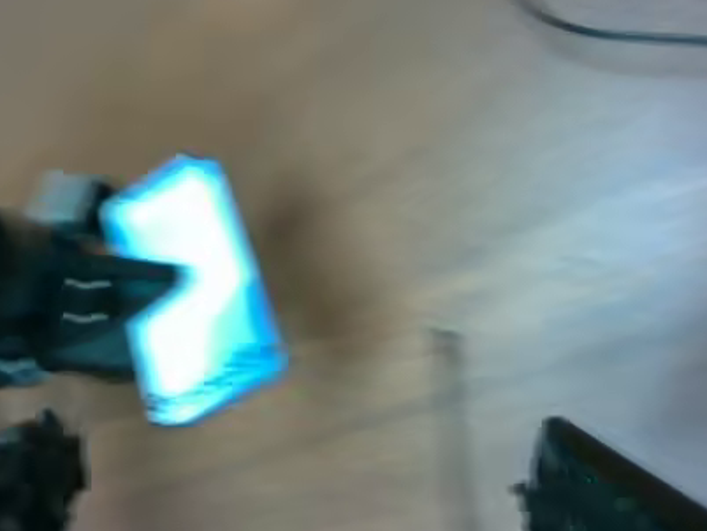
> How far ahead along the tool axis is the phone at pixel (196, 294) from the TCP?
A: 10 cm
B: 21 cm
B
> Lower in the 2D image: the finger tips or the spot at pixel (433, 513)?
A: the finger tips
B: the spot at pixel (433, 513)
B
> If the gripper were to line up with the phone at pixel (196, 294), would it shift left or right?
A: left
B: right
A
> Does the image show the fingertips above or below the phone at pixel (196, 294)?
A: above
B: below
B
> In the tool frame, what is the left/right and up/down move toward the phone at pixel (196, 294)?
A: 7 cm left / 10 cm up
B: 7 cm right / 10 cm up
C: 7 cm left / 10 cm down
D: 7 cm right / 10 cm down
C
